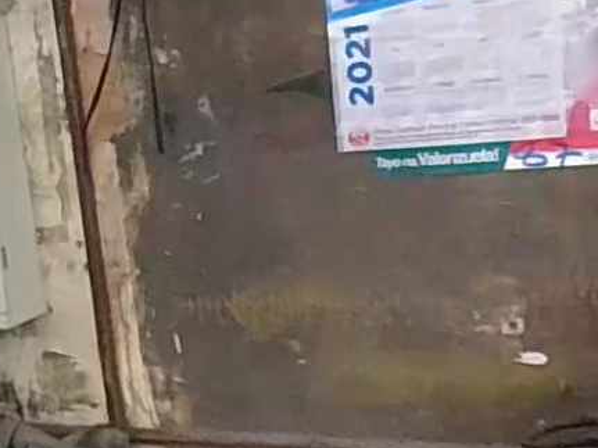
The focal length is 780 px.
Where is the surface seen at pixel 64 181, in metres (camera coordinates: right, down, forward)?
(-0.331, -0.060, 1.066)

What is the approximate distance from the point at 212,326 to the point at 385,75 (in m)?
0.41

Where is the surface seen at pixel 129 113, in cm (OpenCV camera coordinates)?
(-22.8, -15.0, 102.8)

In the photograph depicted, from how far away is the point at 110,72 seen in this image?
1017 mm

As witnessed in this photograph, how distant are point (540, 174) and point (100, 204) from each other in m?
0.57

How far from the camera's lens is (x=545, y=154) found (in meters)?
0.98

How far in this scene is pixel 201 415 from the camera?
1130 mm

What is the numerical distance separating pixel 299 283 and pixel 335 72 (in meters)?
0.28

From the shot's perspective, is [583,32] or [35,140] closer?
[583,32]

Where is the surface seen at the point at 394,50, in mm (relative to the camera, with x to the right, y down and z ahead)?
(114, -212, 970)

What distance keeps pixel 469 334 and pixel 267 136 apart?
0.35 metres

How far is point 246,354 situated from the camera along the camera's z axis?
1.09m

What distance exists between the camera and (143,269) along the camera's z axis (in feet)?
3.58

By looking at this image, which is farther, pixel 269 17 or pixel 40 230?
pixel 40 230

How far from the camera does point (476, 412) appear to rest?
1.05 metres

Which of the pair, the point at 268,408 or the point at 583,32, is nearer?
the point at 583,32

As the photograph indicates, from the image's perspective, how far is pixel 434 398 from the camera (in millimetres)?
1054

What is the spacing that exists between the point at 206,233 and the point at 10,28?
0.39 metres

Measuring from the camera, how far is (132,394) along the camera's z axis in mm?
1143

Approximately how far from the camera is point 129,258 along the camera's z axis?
109.0 centimetres

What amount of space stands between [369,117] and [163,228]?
317 mm
